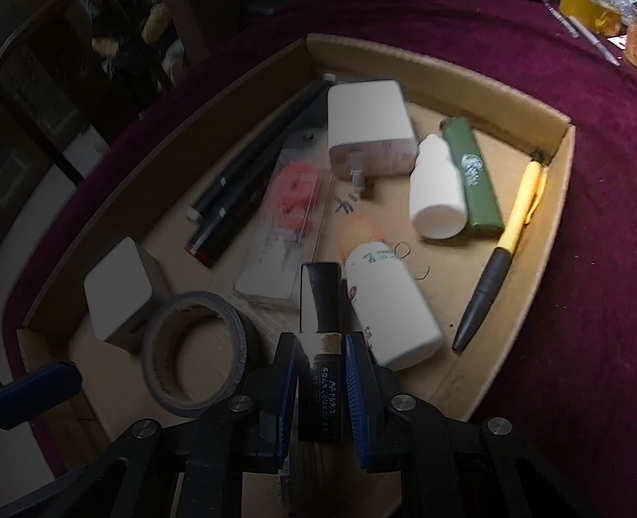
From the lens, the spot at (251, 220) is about 169 millimeters away.
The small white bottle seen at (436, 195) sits 126 millimeters from the camera.
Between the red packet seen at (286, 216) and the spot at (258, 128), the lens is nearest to the red packet seen at (286, 216).
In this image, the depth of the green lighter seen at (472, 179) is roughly 140 millimeters.
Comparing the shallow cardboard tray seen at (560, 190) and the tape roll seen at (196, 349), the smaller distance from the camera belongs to the shallow cardboard tray.
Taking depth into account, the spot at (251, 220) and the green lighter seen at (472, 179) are 117 millimeters apart.
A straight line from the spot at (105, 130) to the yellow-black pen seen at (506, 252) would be 874 millimeters long.
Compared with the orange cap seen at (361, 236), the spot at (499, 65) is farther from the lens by 66 millimeters.
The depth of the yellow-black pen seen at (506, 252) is 126 millimeters.
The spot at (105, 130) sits 633 millimeters from the camera.
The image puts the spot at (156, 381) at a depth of 122 millimeters.
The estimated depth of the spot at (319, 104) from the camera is 187 millimeters.
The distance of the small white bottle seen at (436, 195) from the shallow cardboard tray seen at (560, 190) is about 59 millimeters.
